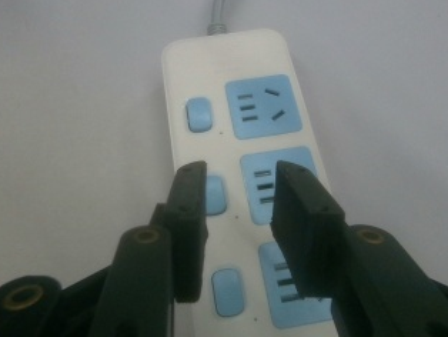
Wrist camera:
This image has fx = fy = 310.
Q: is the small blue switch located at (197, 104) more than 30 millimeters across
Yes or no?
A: no
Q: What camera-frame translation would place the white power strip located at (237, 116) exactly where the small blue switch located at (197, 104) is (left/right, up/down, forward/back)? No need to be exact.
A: left: 20 millimeters / up: 6 millimeters / forward: 1 millimeter
